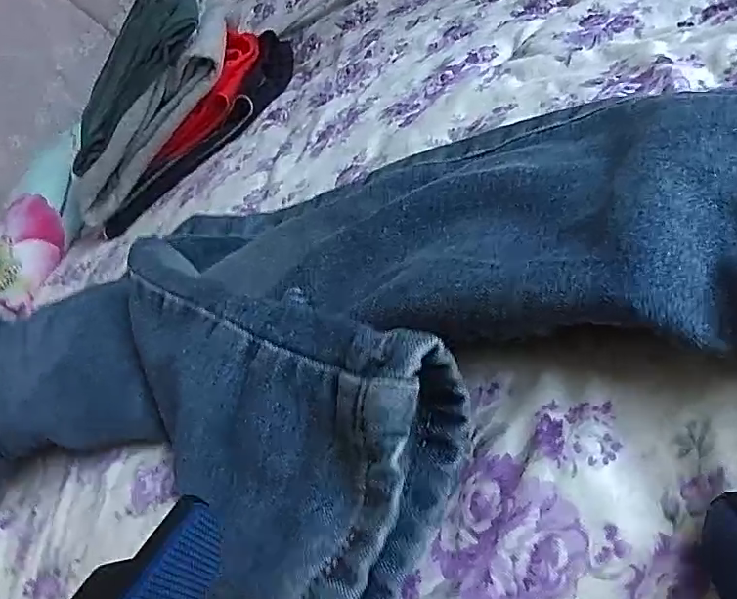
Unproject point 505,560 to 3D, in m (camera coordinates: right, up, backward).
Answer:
(0.028, -0.055, -0.117)

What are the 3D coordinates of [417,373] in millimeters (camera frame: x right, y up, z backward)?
(12, -18, -144)

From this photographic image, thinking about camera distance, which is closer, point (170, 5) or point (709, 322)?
point (709, 322)

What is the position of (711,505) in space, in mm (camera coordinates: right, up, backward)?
(60, -37, -90)

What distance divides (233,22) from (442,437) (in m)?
0.634

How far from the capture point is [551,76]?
0.852ft

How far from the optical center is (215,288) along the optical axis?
0.764 feet

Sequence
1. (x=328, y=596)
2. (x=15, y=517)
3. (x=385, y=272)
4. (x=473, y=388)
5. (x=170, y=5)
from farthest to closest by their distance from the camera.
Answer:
(x=170, y=5), (x=15, y=517), (x=385, y=272), (x=473, y=388), (x=328, y=596)

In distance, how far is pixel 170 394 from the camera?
0.215 metres

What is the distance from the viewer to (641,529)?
0.336 ft

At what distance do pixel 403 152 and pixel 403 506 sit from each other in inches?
7.78

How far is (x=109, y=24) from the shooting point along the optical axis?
2.734ft

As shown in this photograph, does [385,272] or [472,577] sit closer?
[472,577]

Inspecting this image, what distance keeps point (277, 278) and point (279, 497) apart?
0.101 metres

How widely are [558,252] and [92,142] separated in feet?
2.048

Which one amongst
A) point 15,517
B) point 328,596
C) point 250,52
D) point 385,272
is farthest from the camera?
point 250,52

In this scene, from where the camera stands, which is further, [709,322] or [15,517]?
[15,517]

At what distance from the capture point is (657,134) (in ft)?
0.452

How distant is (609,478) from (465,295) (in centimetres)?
5.6

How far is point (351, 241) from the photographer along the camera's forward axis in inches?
8.45

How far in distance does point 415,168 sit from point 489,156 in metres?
0.047

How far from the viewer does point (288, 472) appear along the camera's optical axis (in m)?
0.167

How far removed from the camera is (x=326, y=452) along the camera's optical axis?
0.161 meters
